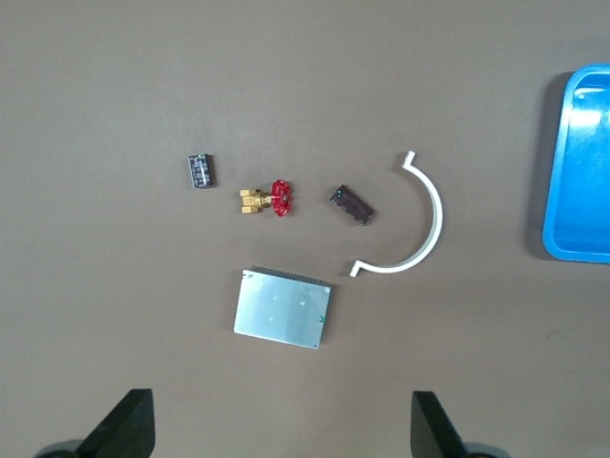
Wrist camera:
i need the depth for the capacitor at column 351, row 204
approx. 63.2 cm
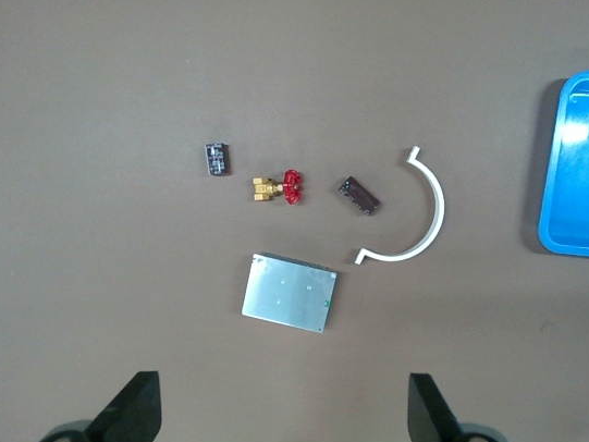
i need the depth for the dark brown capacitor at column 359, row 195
approx. 64.0 cm
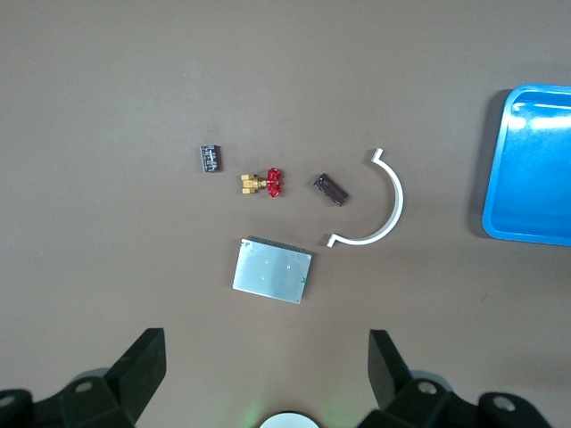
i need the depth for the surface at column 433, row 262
approx. 65.5 cm
